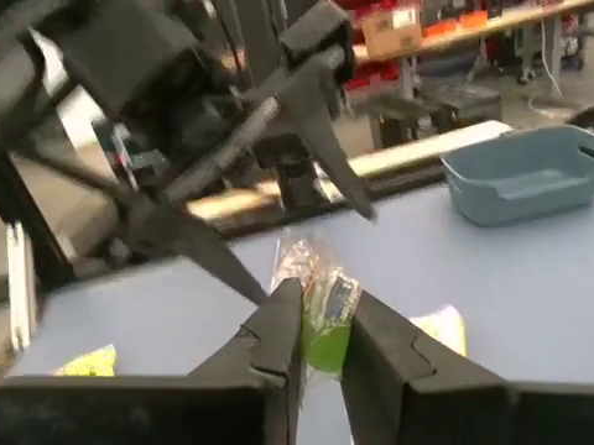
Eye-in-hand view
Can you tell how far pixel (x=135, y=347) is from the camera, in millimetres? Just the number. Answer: 393
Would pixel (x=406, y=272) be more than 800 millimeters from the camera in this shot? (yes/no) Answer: no
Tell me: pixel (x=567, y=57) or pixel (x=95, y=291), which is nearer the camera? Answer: pixel (x=95, y=291)
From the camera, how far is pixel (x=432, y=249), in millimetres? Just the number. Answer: 425
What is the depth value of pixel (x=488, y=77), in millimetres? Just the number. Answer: 3874
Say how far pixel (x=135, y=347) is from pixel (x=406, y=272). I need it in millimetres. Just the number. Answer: 279
